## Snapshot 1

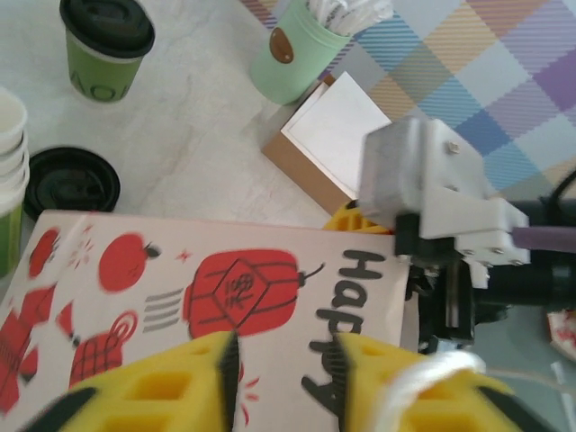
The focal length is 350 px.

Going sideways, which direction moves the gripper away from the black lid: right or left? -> right
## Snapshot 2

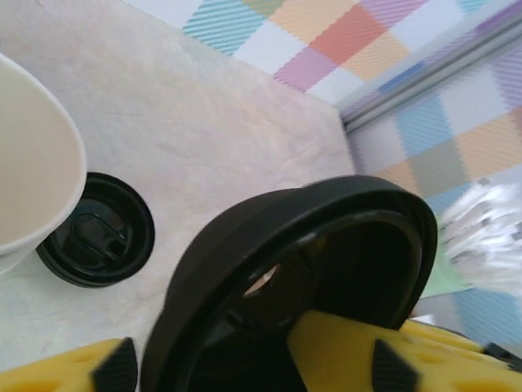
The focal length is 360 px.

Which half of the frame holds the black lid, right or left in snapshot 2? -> left
